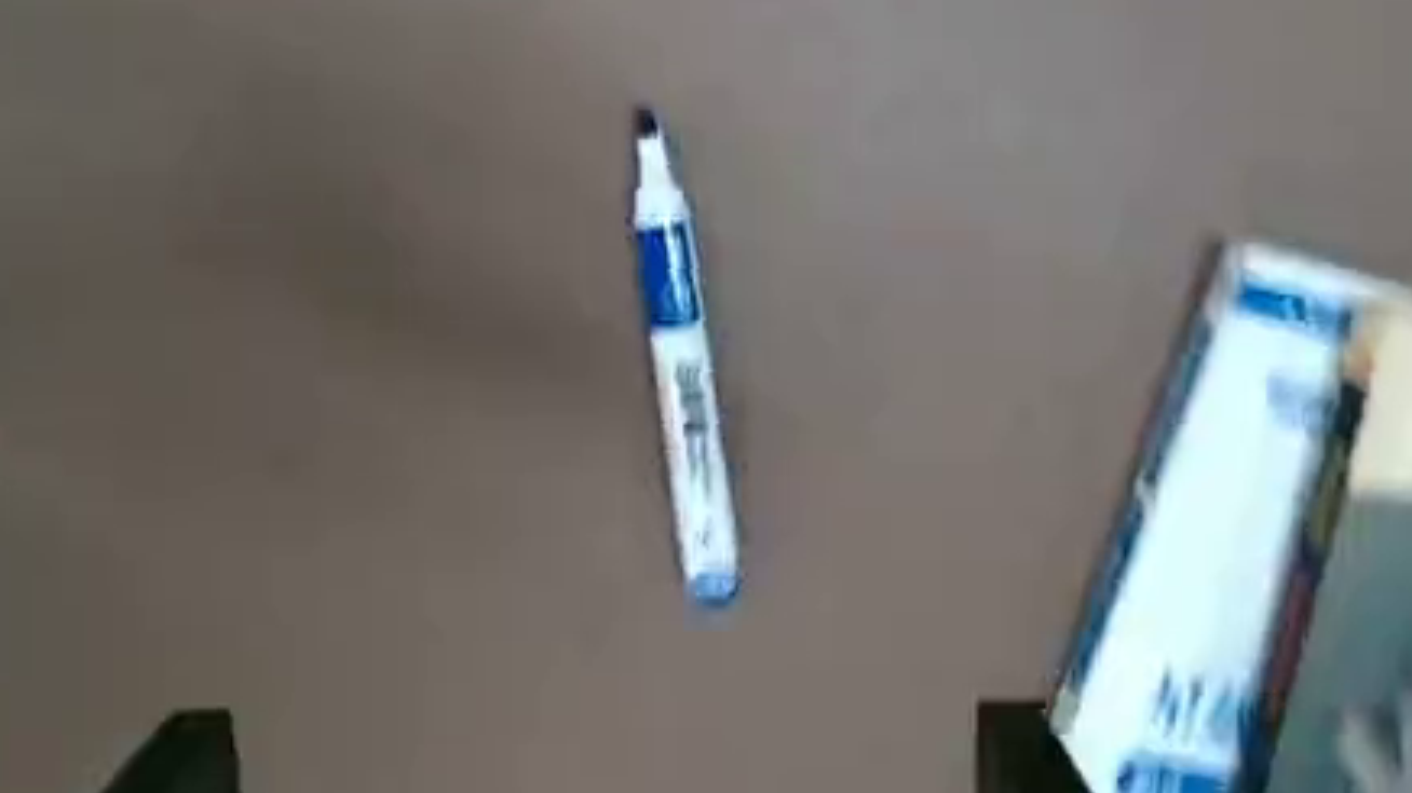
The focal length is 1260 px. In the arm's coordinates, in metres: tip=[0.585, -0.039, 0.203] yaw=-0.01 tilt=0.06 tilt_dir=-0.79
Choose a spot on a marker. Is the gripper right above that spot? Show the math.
Marker: at (701, 503)
Spot straight below the gripper: (626, 361)
Offset right in the image ≈ 0.020 m
Offset up in the image ≈ -0.037 m
Image right, in the arm's axes = (cos(yaw), sin(yaw)) = (cos(-0.01), sin(-0.01)) = (1.000, -0.010)
Image up, in the arm's axes = (-sin(yaw), cos(yaw)) = (0.010, 1.000)
Move = offset right · image right + offset up · image up = 0.020 · (1.000, -0.010) + (-0.037) · (0.010, 1.000) = (0.020, -0.037) m
Goal = tip + move = (0.585, -0.039) + (0.020, -0.037) = (0.605, -0.076) m
Distance to move = √(0.020² + (-0.037)²) = 0.042 m
Lined up (within 0.02 m)? 0.042 ≥ 0.02, so no
